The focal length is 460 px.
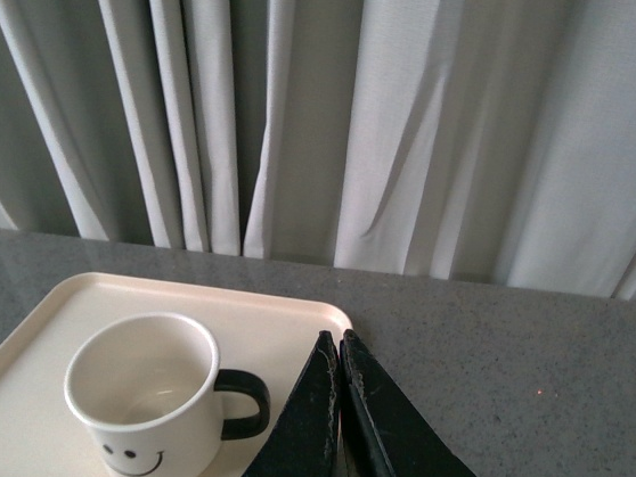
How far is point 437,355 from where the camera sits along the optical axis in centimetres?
40.6

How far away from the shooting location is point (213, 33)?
1.216 ft

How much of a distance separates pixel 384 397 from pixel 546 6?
37.4 cm

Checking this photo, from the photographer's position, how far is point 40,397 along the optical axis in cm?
35.5

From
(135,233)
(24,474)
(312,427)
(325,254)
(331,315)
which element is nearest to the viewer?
(312,427)

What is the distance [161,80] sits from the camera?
0.42m

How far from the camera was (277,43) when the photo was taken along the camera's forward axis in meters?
0.37

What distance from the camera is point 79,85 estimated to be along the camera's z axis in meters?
0.44

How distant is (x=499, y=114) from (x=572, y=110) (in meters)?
0.06

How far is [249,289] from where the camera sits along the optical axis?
471mm

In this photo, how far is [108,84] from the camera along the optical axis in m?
0.45

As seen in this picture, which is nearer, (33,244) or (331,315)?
(331,315)

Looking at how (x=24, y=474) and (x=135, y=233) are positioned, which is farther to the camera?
(x=135, y=233)

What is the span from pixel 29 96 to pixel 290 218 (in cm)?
29.0

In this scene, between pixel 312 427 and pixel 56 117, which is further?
pixel 56 117

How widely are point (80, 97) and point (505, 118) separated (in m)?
0.41

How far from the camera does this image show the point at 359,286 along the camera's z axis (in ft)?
1.58

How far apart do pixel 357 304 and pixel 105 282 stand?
263mm

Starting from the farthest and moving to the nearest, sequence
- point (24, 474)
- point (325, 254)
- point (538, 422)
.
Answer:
point (325, 254), point (538, 422), point (24, 474)

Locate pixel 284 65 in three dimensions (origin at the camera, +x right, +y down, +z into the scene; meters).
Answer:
(-0.028, -0.146, 0.382)

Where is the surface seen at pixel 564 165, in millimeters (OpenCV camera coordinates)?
(215, -63, 401)

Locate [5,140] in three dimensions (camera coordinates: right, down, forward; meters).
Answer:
(-0.354, -0.111, 0.497)

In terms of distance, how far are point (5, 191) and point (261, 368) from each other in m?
0.38
